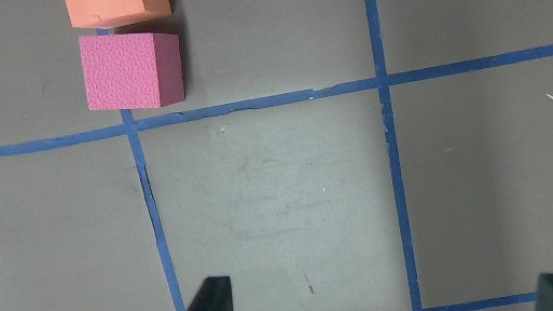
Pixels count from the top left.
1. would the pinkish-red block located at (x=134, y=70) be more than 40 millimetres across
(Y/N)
Y.
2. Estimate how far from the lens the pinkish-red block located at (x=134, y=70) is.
0.401 metres.
